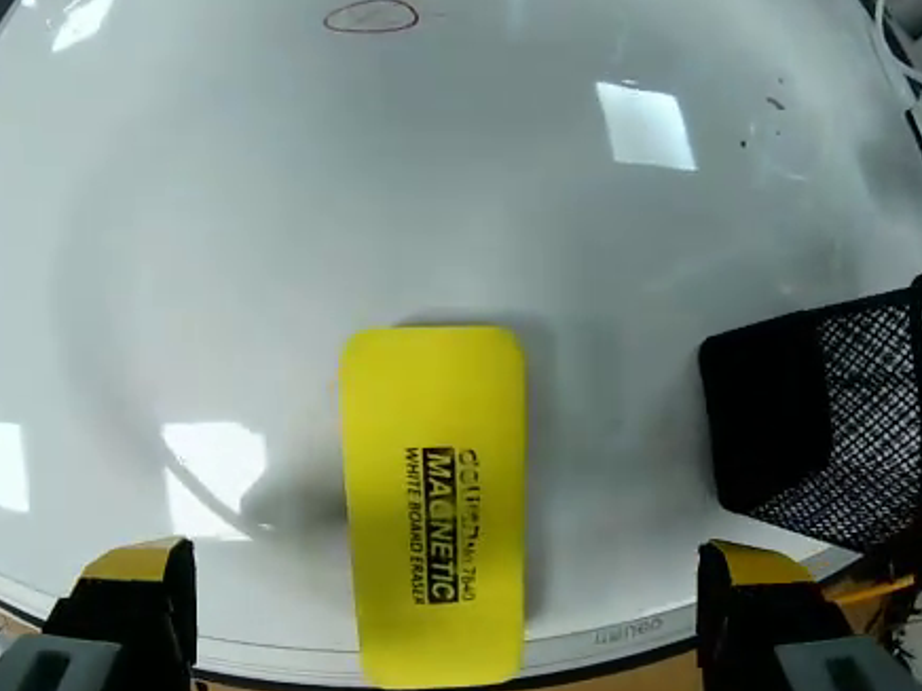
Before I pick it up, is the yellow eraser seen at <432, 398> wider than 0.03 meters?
yes
